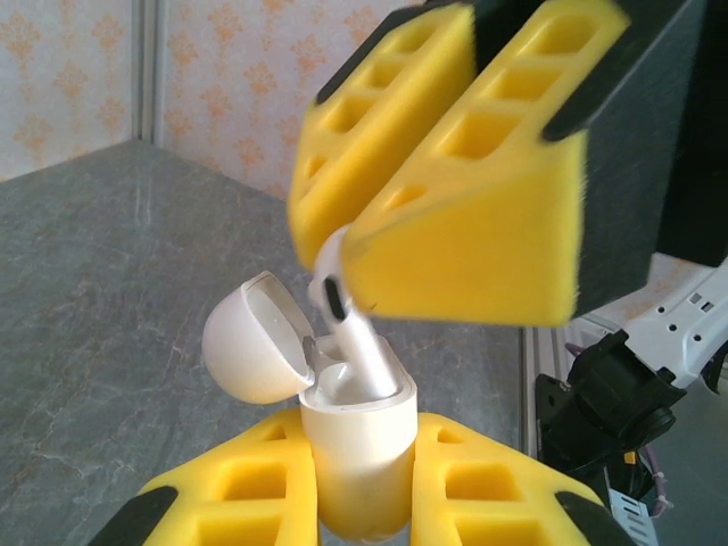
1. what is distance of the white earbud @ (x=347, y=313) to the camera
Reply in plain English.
The z-distance from the camera to the white earbud @ (x=347, y=313) is 7.6 cm.
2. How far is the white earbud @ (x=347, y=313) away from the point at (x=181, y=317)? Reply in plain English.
The straight-line distance between the white earbud @ (x=347, y=313) and the point at (x=181, y=317) is 44.3 cm.
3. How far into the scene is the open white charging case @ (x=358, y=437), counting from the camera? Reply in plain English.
The distance from the camera to the open white charging case @ (x=358, y=437) is 7.1 cm.
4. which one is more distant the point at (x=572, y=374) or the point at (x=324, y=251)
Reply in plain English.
When the point at (x=572, y=374) and the point at (x=324, y=251) are compared by camera distance, the farther is the point at (x=572, y=374).
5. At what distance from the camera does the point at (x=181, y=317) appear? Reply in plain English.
The estimated depth of the point at (x=181, y=317) from the camera is 47.6 cm.
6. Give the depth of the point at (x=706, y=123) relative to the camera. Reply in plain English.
The point at (x=706, y=123) appears at a camera distance of 9.1 cm.
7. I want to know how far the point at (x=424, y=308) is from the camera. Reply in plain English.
From the lens, the point at (x=424, y=308) is about 7.5 cm away.
